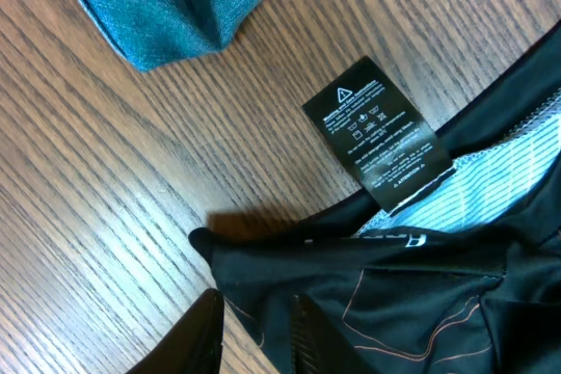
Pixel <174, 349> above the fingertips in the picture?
Nope.
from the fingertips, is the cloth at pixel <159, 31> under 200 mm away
Yep.
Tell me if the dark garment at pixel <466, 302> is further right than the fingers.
Yep.
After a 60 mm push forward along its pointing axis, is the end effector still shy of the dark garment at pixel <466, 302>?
Nope.
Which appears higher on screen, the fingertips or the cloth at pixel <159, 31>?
The cloth at pixel <159, 31>.
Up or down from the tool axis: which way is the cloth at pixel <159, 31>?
Up.
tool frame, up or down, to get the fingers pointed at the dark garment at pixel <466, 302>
Down.
